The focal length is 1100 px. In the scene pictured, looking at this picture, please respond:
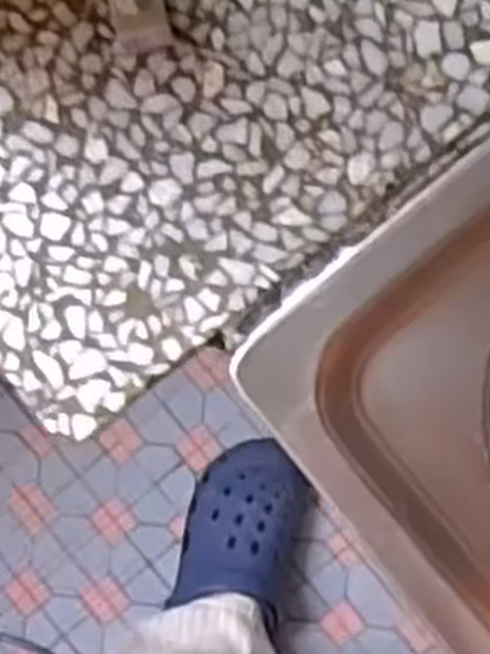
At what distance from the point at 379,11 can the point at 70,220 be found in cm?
12.5

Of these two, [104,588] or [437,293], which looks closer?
[437,293]

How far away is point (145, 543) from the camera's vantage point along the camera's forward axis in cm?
119.2

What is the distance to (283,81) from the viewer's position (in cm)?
36.4

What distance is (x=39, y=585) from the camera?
1.210m

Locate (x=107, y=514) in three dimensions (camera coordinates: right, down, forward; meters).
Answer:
(-0.146, 0.200, 1.198)

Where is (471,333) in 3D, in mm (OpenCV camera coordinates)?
(76, 2, 367)

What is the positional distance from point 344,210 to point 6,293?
0.118 metres

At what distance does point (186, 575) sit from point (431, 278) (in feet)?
2.794

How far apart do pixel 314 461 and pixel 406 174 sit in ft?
0.326

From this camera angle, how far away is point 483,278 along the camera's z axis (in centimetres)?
36.3

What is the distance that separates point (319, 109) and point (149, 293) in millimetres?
84

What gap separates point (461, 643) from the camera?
0.357 meters

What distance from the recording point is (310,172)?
36.4 cm

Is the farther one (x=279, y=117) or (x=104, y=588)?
(x=104, y=588)

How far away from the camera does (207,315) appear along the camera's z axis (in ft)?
1.210

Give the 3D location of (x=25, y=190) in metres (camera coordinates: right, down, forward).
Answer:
(-0.074, -0.046, 0.373)

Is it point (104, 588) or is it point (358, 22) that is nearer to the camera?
point (358, 22)

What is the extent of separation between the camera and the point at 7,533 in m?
1.209

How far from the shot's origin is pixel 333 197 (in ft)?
1.195
